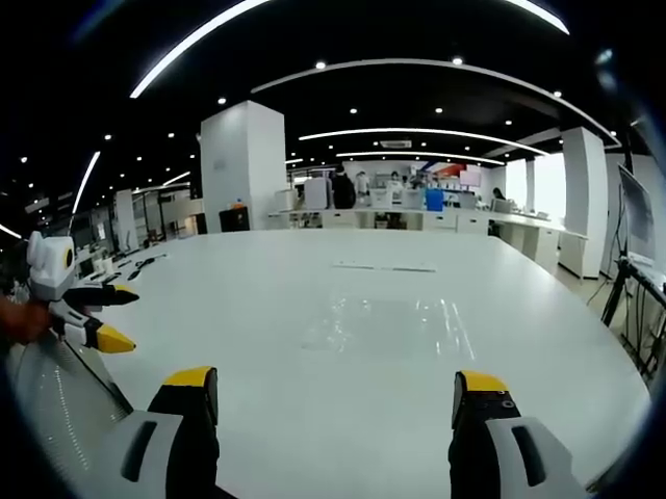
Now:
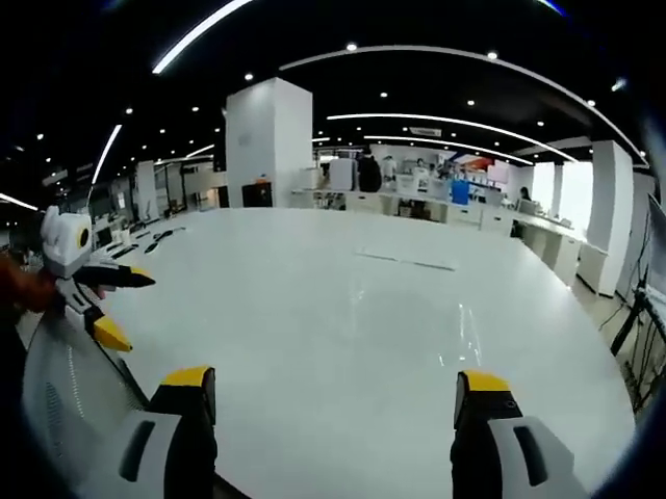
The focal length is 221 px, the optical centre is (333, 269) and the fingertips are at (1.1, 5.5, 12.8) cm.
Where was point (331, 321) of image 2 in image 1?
[316, 330]
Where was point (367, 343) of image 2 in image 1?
[354, 348]
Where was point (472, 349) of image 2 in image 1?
[461, 342]
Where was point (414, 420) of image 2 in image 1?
[412, 417]
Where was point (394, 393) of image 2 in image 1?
[388, 393]
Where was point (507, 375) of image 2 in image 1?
[502, 371]
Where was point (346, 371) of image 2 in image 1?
[335, 377]
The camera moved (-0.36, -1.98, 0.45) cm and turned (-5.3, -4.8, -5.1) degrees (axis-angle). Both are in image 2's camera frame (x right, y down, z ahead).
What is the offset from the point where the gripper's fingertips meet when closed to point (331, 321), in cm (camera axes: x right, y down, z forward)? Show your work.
In image 1: (316, 330)
Lens distortion: too large to triangulate
Estimated depth ≈ 35.4 cm
Right of the camera ≈ -0.3 cm
Down from the camera ≈ 8.5 cm
From the fingertips = (right, down, depth) - fingertips = (-0.3, 8.5, 35.4) - (1.1, 5.5, 12.8) = (-1.4, 3.0, 22.6) cm
Between the fingers? no
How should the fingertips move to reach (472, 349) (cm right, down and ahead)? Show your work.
In image 1: (461, 342)
Lens distortion: too large to triangulate
Estimated depth ≈ 27.3 cm
Right of the camera ≈ 21.4 cm
Down from the camera ≈ 12.4 cm
From the fingertips = (right, down, depth) - fingertips = (21.4, 12.4, 27.3) - (1.1, 5.5, 12.8) = (20.3, 6.9, 14.5) cm
Between the fingers? no
